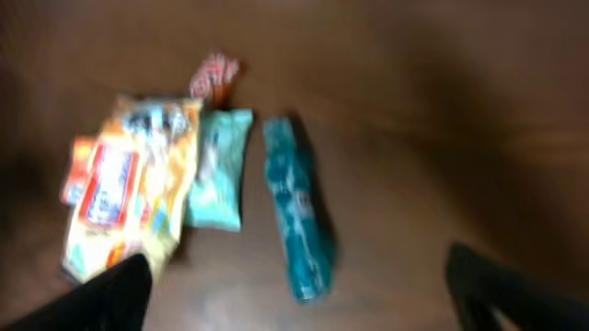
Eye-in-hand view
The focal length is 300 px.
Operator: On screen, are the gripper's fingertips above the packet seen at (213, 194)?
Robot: No.
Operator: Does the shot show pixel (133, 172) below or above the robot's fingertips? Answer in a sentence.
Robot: In the shot, pixel (133, 172) is above the robot's fingertips.
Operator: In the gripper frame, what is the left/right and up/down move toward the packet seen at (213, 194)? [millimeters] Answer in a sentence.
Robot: Go 82mm left and 86mm down.
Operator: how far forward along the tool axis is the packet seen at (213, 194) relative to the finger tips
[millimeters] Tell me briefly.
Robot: Looks like 197mm.
